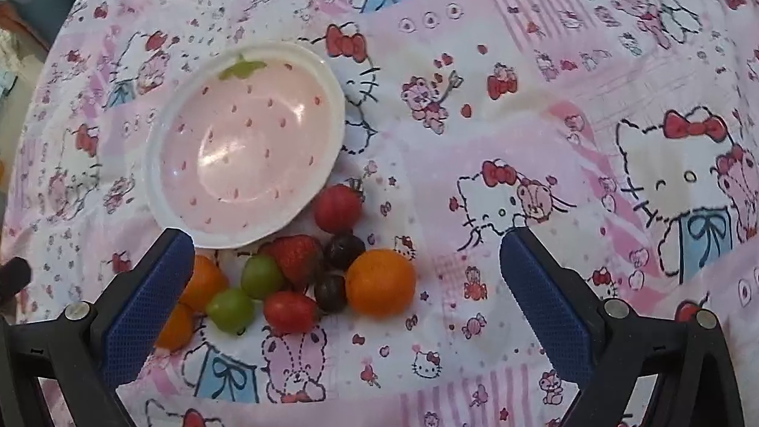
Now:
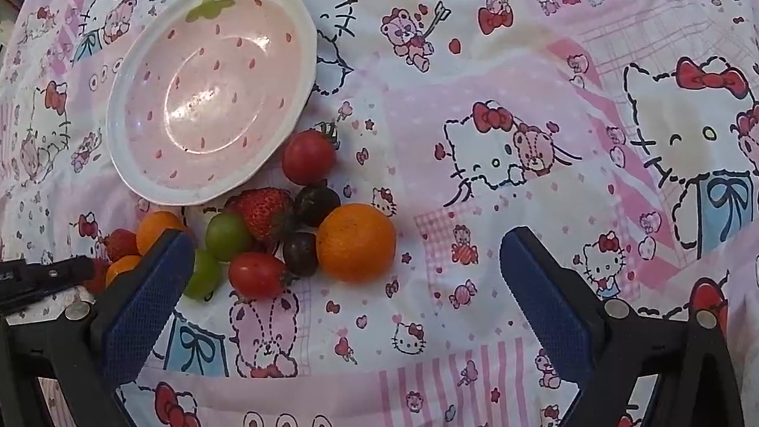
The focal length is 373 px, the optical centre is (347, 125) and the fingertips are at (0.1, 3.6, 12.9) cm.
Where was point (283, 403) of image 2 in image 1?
[310, 426]
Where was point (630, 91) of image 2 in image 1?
[622, 144]
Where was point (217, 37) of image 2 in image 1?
[249, 96]
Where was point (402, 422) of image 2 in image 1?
out of view
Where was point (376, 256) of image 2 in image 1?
[397, 293]
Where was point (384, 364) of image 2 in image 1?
[404, 388]
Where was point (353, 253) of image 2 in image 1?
[376, 290]
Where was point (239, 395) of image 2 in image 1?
[268, 419]
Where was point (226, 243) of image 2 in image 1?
[260, 284]
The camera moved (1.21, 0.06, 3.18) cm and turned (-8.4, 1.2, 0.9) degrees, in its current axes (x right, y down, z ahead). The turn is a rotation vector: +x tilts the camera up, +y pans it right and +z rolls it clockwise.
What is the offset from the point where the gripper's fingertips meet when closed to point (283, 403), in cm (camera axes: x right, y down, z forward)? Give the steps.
Match in image 1: (310, 426)
Lens distortion: too large to triangulate
Estimated depth ≈ 16.1 cm
Right of the camera ≈ -3.6 cm
Down from the camera ≈ 15.4 cm
From the fingertips = (right, down, depth) - fingertips = (-3.6, 15.4, 16.1) - (0.1, 3.6, 12.9) = (-3.7, 11.8, 3.2) cm
Between the fingers? no
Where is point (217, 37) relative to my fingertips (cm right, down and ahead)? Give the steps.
Match in image 1: (249, 96)
Lens distortion: too large to triangulate
Estimated depth ≈ 31.2 cm
Right of the camera ≈ -11.6 cm
Down from the camera ≈ -7.9 cm
From the fingertips = (right, down, depth) - fingertips = (-11.6, -7.9, 31.2) - (0.1, 3.6, 12.9) = (-11.7, -11.5, 18.3) cm
Between the fingers? no
